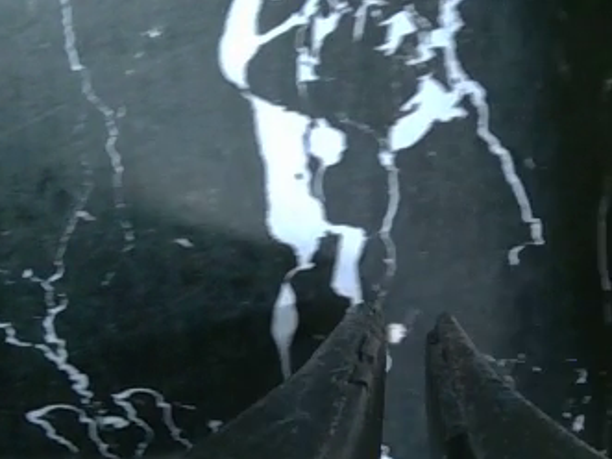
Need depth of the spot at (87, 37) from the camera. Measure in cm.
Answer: It's about 12.1cm away.
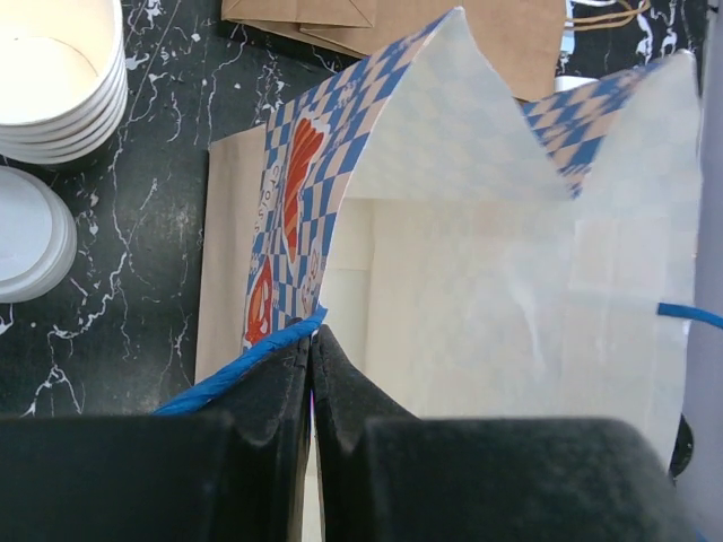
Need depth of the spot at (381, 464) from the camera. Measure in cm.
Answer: It's about 3.2cm away.
